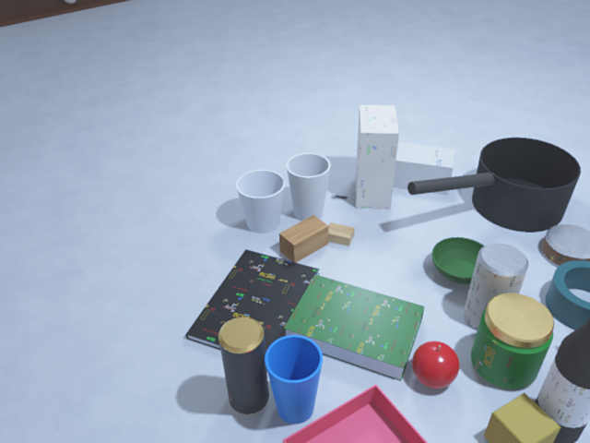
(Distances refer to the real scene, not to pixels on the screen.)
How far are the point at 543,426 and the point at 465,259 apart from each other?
0.335 meters

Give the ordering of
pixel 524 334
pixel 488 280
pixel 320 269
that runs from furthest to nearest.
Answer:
pixel 320 269 > pixel 488 280 > pixel 524 334

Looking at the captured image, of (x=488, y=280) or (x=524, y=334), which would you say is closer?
(x=524, y=334)

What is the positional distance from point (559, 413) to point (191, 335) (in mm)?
487

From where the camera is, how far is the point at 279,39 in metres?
1.713

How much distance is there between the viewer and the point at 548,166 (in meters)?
1.049

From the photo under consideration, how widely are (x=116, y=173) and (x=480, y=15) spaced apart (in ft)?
4.403

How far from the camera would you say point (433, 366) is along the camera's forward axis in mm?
704

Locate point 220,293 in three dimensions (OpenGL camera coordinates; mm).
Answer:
(-116, -113, -863)

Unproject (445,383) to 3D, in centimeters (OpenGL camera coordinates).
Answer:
(19.3, -20.7, -70.9)

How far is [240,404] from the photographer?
69.5 centimetres

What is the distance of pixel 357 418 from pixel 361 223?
395 millimetres

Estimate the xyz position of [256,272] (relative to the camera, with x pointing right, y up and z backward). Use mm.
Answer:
(-62, -83, -898)

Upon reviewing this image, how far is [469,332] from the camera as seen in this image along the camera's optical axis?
0.808m

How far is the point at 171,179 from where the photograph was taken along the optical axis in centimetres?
113.0

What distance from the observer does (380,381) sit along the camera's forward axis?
746 mm

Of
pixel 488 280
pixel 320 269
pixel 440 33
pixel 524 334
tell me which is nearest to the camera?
pixel 524 334

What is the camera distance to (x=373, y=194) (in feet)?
3.344

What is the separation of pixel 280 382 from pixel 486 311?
0.927 ft

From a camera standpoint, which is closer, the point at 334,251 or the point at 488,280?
the point at 488,280

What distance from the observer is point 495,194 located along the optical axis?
966 millimetres

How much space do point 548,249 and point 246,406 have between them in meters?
0.558

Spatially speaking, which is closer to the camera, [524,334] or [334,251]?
[524,334]
